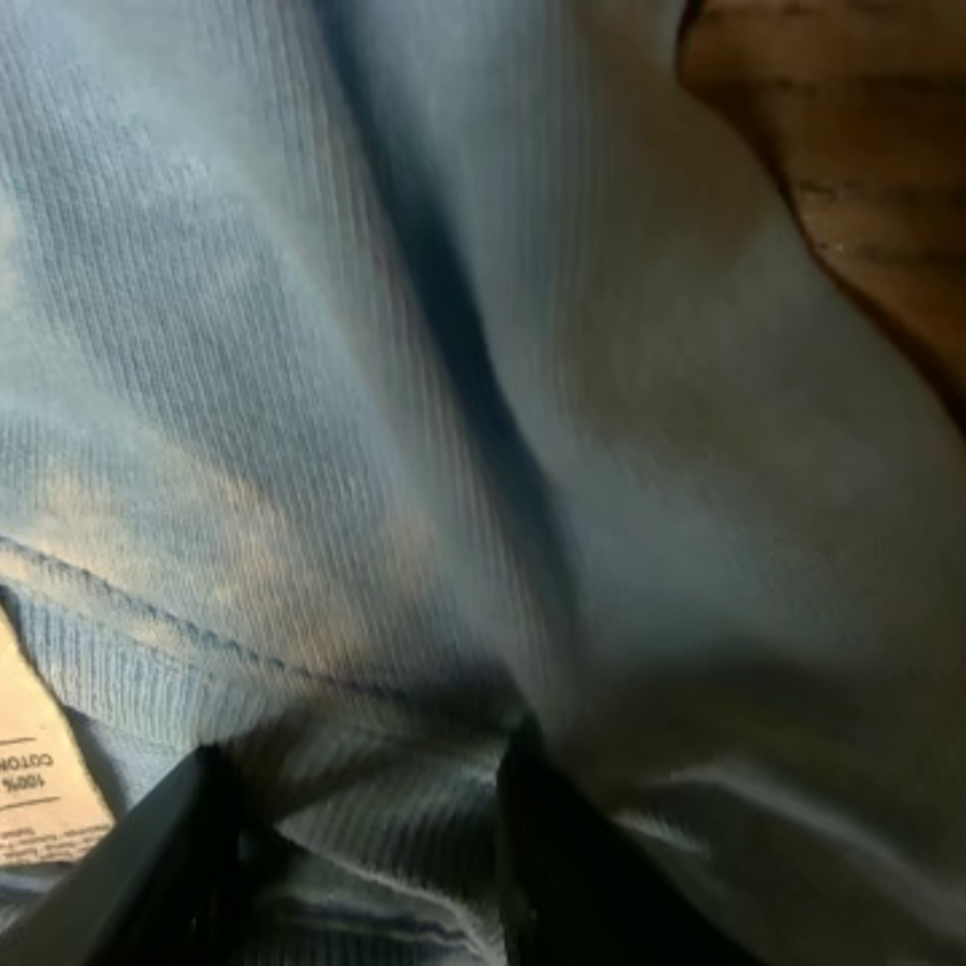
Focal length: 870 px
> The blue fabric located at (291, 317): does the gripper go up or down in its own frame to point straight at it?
up
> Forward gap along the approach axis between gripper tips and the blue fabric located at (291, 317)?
0.7 centimetres
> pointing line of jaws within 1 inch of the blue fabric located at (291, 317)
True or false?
false
